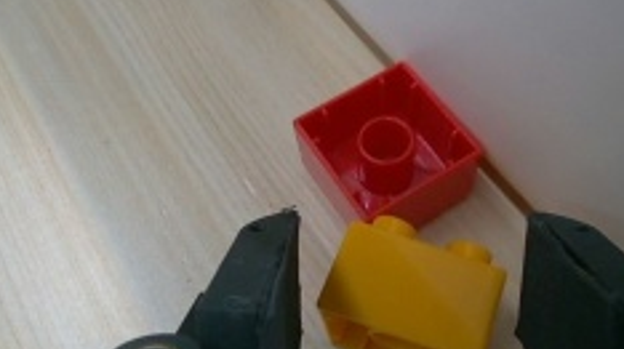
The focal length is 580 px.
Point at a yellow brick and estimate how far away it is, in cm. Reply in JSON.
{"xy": [412, 299], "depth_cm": 10.6}
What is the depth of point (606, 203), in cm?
10.4
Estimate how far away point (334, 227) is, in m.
0.147
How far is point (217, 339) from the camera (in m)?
0.071
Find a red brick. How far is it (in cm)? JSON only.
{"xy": [385, 158], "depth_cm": 13.9}
